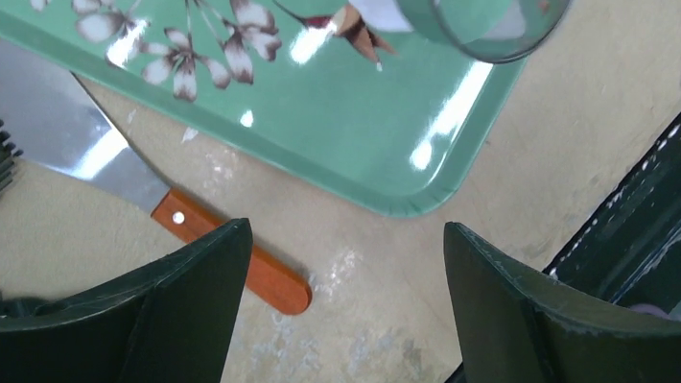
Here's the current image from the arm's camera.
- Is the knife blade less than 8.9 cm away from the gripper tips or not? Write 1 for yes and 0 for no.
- 0
